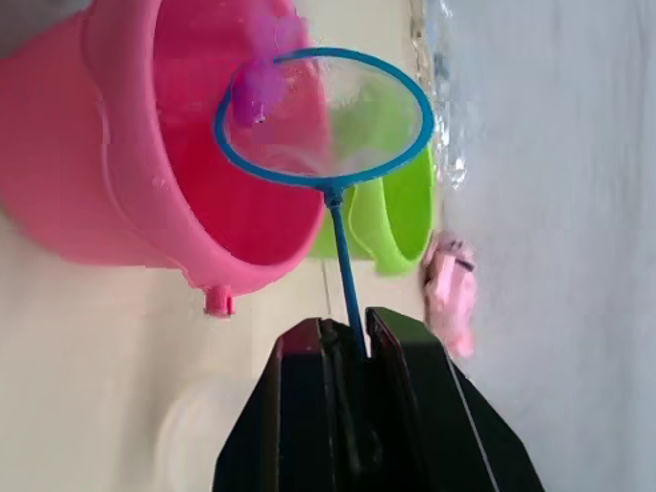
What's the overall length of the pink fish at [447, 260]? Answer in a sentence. It comes to about 17.4 centimetres.
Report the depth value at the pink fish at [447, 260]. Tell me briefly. Estimated at 69.9 centimetres.
